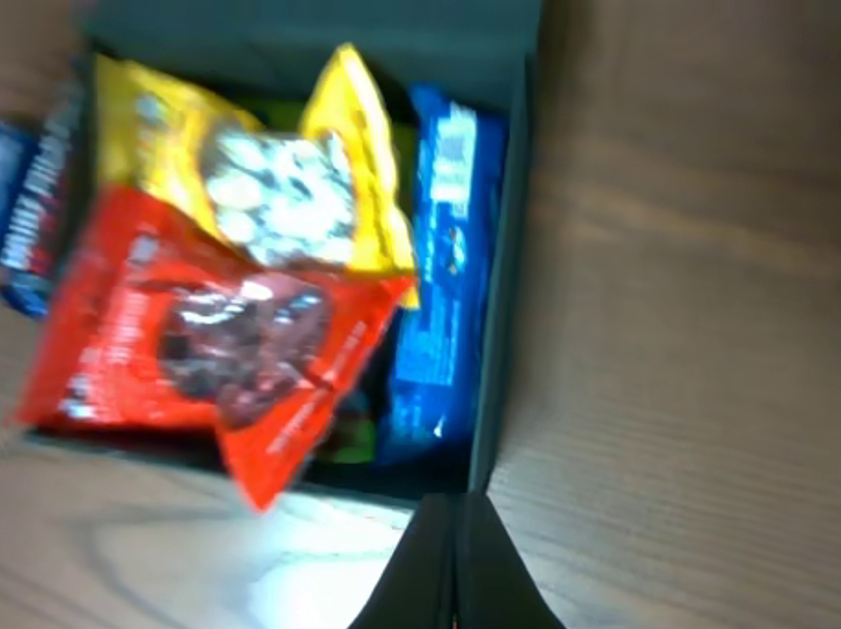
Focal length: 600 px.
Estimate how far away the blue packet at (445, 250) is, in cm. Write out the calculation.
Actual span ≈ 15.6 cm
Opposite edges: (427, 451), (459, 105)
Span in pixels = √((459 − 427)² + (451 − 105)²) = 347 px
Distance from the camera = focal length × actual span / span in pixels = 600 × 15.6 / 347 = 27.0 cm
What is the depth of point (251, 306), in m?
0.25
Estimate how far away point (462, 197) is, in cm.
26.4
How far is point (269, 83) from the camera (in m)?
0.28
